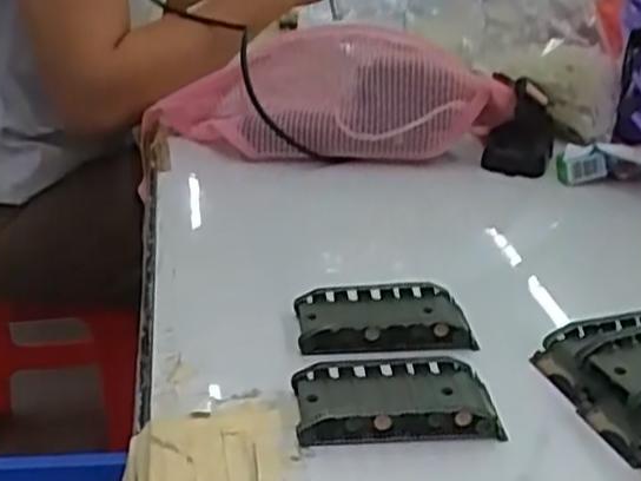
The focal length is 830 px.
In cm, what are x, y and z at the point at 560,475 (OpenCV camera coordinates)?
(10.9, 10.7, 38.1)

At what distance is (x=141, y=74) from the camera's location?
788 millimetres

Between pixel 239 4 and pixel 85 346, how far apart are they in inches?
33.49

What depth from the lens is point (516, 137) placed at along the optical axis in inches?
27.85

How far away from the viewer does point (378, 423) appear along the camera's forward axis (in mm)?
385

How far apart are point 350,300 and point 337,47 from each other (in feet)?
1.026

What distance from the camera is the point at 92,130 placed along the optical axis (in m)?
0.888

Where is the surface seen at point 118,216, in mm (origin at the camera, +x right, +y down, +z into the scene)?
(-231, -28, 938)

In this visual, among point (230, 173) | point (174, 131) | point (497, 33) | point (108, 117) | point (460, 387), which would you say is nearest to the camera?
point (460, 387)

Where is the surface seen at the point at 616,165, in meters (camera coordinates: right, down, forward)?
(0.233, -0.059, 0.663)

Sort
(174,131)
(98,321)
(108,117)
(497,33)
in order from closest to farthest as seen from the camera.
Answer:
(174,131)
(108,117)
(497,33)
(98,321)

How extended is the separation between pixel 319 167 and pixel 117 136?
308 millimetres

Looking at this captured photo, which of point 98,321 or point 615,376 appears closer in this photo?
point 615,376

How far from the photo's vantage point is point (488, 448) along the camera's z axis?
1.286ft

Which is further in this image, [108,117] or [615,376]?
[108,117]

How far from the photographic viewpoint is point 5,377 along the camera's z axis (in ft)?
4.398

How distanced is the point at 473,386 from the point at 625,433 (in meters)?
0.074

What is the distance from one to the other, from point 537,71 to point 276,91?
23.2 cm

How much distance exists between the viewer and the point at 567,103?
2.419 ft

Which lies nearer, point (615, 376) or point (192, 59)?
point (615, 376)

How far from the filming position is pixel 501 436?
0.396 m

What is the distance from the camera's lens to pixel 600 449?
1.296ft
